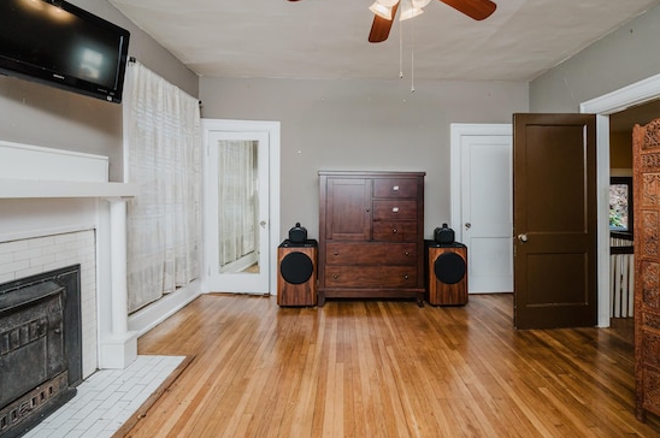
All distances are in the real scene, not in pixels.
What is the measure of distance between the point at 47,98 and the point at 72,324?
53.0 inches

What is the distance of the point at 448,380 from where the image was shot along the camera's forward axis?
220 cm

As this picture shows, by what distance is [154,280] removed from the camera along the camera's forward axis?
3.14 meters

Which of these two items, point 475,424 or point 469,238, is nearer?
point 475,424

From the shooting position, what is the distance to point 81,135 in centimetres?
228

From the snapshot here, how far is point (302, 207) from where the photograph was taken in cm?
414

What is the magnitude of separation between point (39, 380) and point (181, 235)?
175 cm

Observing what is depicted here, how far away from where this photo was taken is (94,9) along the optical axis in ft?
7.77

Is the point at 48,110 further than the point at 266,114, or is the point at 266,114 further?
the point at 266,114

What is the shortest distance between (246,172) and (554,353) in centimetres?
357

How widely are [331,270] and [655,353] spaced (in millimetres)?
2623

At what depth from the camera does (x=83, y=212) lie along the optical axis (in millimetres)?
2294

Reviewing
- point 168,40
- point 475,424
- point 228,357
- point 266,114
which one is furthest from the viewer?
point 266,114

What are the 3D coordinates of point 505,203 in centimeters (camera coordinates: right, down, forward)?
(217, -19, 409)

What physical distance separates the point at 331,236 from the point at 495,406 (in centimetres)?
217

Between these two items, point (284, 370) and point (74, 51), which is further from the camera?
point (284, 370)

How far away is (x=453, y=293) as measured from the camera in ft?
12.0

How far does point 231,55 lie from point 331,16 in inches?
52.2

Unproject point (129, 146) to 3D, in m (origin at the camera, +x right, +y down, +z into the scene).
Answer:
(-1.56, -0.57, 2.74)

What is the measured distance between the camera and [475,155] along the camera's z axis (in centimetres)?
409

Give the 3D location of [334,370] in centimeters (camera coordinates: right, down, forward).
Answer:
(4, 104, 238)

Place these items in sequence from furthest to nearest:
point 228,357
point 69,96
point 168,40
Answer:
point 168,40, point 228,357, point 69,96

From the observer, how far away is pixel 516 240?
300 cm
